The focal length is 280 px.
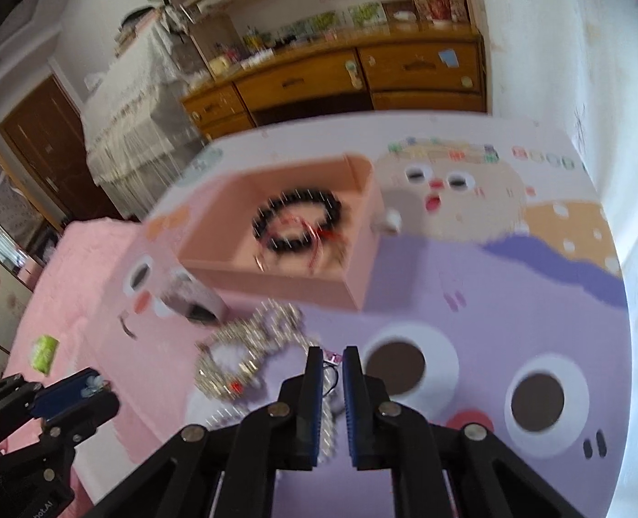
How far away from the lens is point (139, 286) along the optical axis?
332 millimetres

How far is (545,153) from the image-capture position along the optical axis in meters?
0.232

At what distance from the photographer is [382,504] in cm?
11.3

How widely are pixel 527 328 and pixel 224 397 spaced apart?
0.221 meters

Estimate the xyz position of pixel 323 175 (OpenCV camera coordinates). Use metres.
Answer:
(0.004, -0.083, 0.271)

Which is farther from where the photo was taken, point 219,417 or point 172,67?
point 172,67

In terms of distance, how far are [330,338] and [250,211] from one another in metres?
0.191

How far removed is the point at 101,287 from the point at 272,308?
2.457 feet

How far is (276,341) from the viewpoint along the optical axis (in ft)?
0.668

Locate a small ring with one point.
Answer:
(331,370)

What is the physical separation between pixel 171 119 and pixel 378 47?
1014mm

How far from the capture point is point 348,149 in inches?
13.39

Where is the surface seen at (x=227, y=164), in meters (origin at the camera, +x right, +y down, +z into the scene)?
(-0.159, -0.164, 0.446)

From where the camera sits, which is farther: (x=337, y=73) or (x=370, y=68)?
(x=337, y=73)

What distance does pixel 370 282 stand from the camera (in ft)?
0.695

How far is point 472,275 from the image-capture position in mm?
184

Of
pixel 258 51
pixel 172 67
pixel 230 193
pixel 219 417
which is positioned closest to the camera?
pixel 219 417

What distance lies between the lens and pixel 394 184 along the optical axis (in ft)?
0.888
